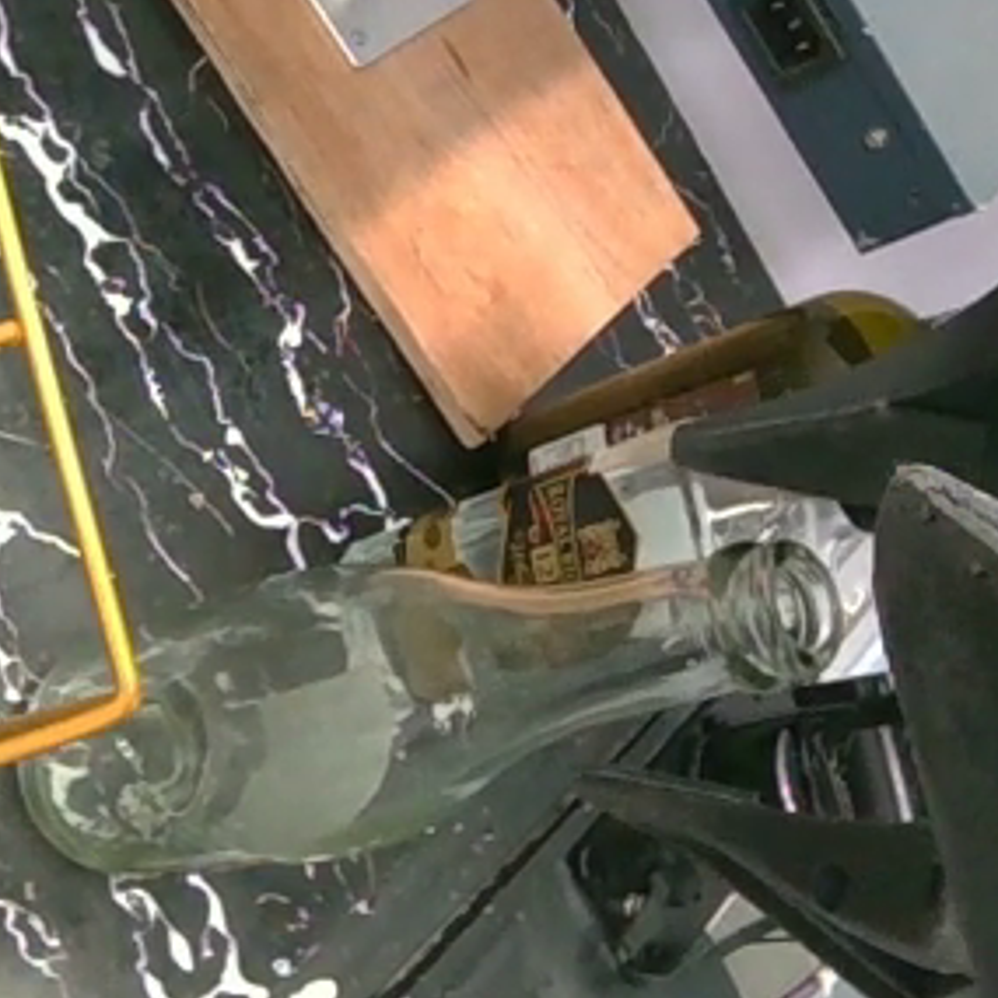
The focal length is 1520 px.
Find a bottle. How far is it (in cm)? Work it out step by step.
Pixel: (362, 691)
Edge pixels: (393, 568), (460, 804)
Span in the image = √((460 − 393)² + (804 − 568)²) = 245 px
Physical span ≈ 6.4 cm
Distance from the camera = focal length × physical span ÷ span in the image = 1520 × 6.4 ÷ 245 = 39.7 cm
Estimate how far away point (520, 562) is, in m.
0.531
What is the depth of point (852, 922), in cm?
25.9
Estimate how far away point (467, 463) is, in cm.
68.0
